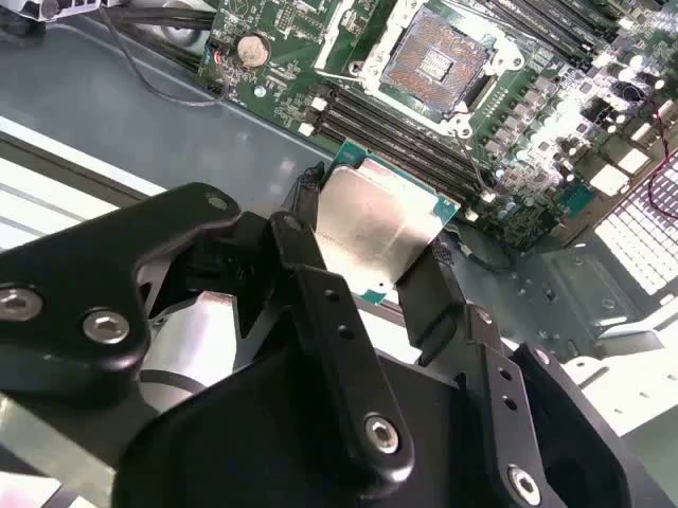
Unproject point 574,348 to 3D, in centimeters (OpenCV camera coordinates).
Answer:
(14.3, 5.9, 25.1)

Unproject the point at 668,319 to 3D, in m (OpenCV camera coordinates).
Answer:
(0.191, 0.039, 0.239)

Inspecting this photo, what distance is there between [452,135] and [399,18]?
9.1 centimetres

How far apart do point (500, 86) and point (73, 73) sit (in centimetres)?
26.8

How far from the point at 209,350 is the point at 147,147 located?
0.832 feet

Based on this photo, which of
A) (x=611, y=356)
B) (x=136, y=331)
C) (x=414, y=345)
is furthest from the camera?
(x=611, y=356)

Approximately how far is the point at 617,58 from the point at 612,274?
0.145 meters

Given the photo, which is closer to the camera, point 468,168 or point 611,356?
point 611,356

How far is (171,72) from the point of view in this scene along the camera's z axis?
291 millimetres

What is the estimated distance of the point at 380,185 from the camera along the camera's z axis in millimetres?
141

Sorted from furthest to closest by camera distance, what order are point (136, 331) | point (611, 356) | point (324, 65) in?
point (324, 65) > point (611, 356) > point (136, 331)

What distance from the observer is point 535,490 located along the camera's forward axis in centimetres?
6.8

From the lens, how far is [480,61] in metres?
0.281

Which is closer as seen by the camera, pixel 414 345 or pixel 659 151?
pixel 414 345

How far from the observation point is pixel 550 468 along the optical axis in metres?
0.096

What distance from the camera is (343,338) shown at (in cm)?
8.2

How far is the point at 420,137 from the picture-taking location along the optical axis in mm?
314

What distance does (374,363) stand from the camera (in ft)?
0.253

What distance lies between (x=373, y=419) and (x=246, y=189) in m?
0.181

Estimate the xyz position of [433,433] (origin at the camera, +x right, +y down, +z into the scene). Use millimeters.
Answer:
(18, 34, 79)

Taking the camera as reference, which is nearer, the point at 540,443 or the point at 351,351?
the point at 351,351

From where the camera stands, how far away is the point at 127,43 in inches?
11.31
